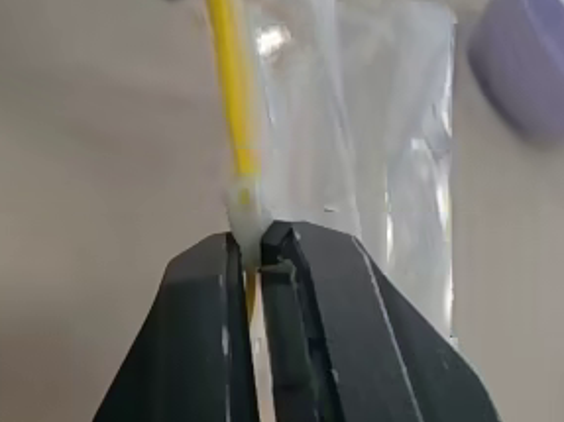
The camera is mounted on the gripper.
**Question:** I want to know how far the spot at pixel [517, 154] is from the camera.
[A] 487 millimetres [B] 162 millimetres [C] 281 millimetres [D] 93 millimetres
**Answer:** [A]

**Question:** I want to know how far the spot at pixel [498, 20] is from the camera.
[A] 500 millimetres [B] 326 millimetres
**Answer:** [A]

**Question:** I want to know how far the spot at pixel [352, 379] is from the camera.
[A] 122 millimetres [B] 67 millimetres
**Answer:** [B]

**Question:** I want to know how far the spot at pixel [370, 277] is from the camera.
[A] 80 millimetres [B] 41 millimetres [C] 155 millimetres
**Answer:** [A]

**Question:** I want to know how far the spot at pixel [52, 118] is from the camera.
[A] 457 millimetres [B] 197 millimetres [C] 698 millimetres [D] 300 millimetres
**Answer:** [B]

